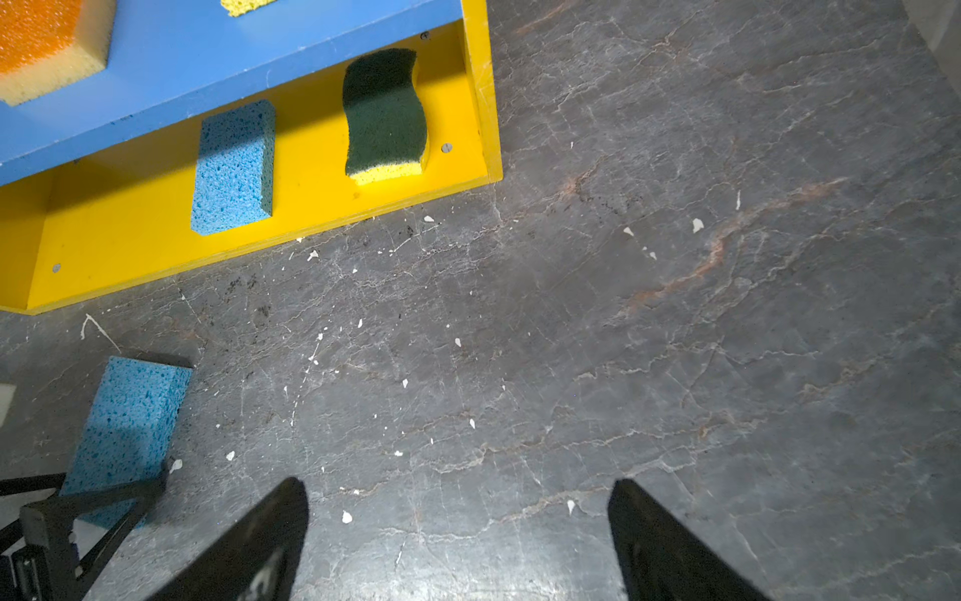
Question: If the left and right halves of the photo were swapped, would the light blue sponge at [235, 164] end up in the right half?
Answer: yes

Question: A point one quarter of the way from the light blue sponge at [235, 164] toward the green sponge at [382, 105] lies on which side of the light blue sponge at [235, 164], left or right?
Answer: right

